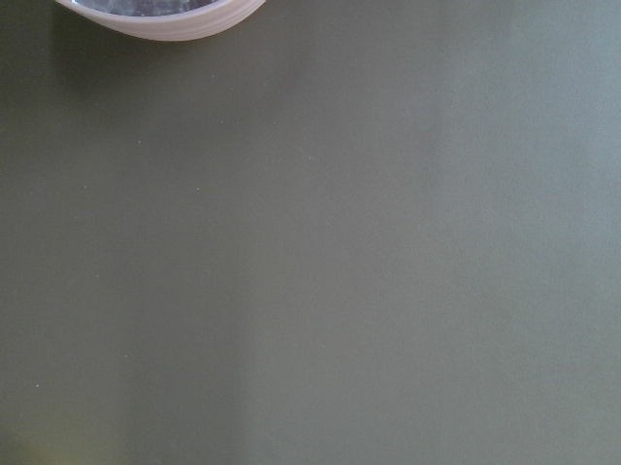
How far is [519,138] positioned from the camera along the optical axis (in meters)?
0.350

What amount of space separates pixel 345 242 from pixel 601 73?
24.1cm

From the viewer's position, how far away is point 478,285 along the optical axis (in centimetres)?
34.8

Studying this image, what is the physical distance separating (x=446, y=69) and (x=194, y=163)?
0.210 m

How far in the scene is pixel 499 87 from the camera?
0.350 metres

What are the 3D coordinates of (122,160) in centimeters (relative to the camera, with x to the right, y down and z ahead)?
(-14.7, -5.5, 34.8)

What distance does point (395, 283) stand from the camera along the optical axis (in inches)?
13.70

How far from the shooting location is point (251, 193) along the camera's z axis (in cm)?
34.8

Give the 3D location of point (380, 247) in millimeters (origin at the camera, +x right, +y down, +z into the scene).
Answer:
(54, 13, 348)

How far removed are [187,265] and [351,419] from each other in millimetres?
174

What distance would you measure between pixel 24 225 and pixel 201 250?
5.45 inches

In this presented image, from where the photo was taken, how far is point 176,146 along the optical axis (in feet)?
1.144

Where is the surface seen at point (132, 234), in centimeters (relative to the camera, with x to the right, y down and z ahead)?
(-13.9, 0.3, 34.8)

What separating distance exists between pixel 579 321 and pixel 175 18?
1.168 feet

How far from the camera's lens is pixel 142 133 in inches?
13.73

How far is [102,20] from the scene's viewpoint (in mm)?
261

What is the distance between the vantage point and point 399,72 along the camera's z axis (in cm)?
35.0

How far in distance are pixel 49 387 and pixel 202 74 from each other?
0.270m
